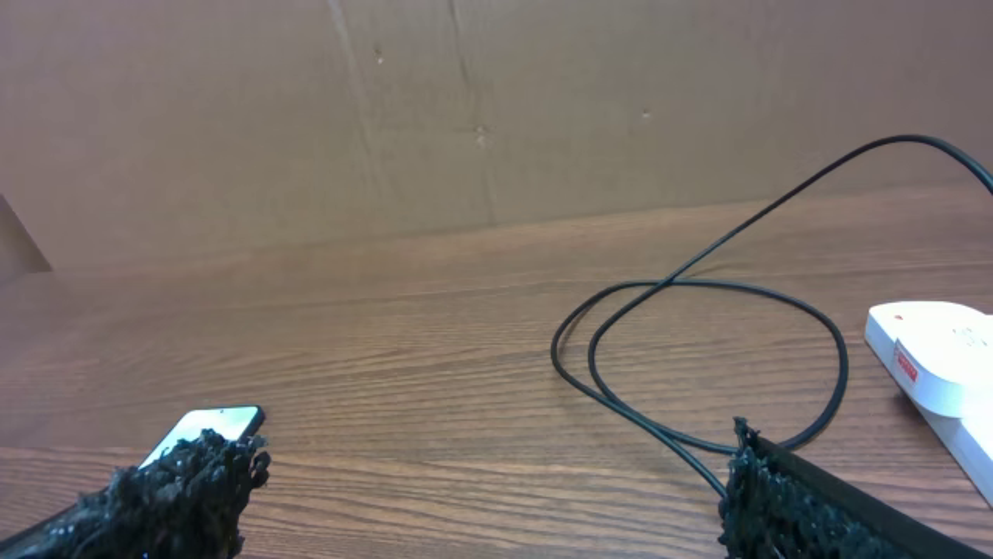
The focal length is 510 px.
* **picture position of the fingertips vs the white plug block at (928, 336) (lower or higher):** lower
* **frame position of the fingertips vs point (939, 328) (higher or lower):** lower
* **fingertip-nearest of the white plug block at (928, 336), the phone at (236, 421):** the white plug block
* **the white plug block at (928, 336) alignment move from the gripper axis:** right: 246 mm; down: 76 mm
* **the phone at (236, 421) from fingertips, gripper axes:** left: 201 mm; down: 194 mm; forward: 236 mm
